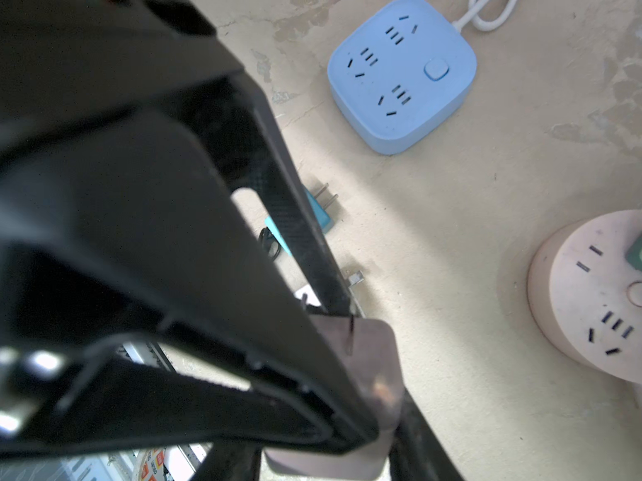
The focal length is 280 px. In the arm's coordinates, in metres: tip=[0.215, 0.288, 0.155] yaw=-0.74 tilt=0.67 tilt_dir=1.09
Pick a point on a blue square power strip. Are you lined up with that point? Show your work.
Blue square power strip: pixel (401, 73)
Going straight down, the gripper lands at: (358, 344)
Gap right in the image ~ 0.039 m
Gap up in the image ~ 0.199 m
Image right, in the arm's axes = (cos(yaw), sin(yaw)) = (cos(-0.74), sin(-0.74)) = (0.738, -0.674)
Image up, in the arm's axes = (-sin(yaw), cos(yaw)) = (0.674, 0.738)
Move = gap right * image right + gap up * image up = 0.039 * (0.738, -0.674) + 0.199 * (0.674, 0.738) = (0.163, 0.121) m
Target = tip + move = (0.215, 0.288) + (0.163, 0.121) = (0.378, 0.409) m
Distance to move = sqrt(0.163**2 + 0.121**2) = 0.203 m
Lined up (within 0.02 m)? 0.203 >= 0.02, so no
